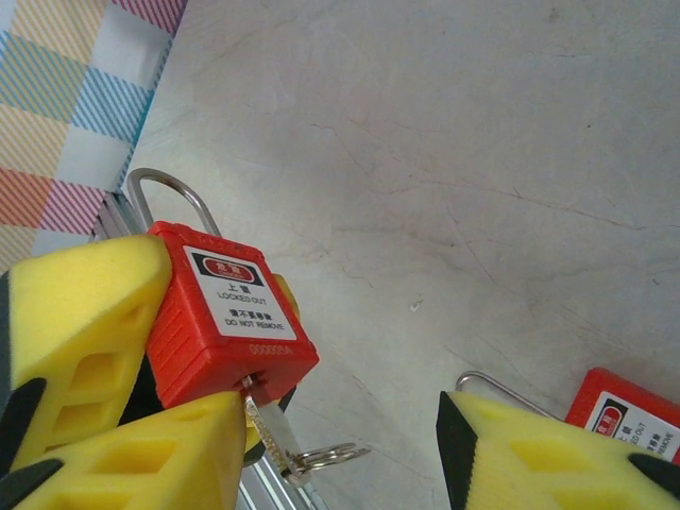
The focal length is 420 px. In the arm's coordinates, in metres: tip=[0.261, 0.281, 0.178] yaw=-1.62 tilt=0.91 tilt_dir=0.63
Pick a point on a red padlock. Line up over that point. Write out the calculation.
Red padlock: pixel (227, 326)
Spot straight below the gripper: (541, 369)
Error right in the picture ≈ -0.020 m
Error up in the picture ≈ 0.019 m
Picture right, in the arm's axes = (cos(yaw), sin(yaw)) = (cos(-1.62), sin(-1.62)) = (-0.049, -0.999)
Picture up, in the arm's axes = (-sin(yaw), cos(yaw)) = (0.999, -0.049)
Move = error right × picture right + error up × picture up = -0.020 × (-0.049, -0.999) + 0.019 × (0.999, -0.049) = (0.020, 0.019) m
Target = tip + move = (0.261, 0.281) + (0.020, 0.019) = (0.281, 0.300) m
Length of the move = √(0.020² + 0.019²) = 0.028 m
Lined up before moving (within 0.02 m)? 0.028 ≥ 0.02, so no
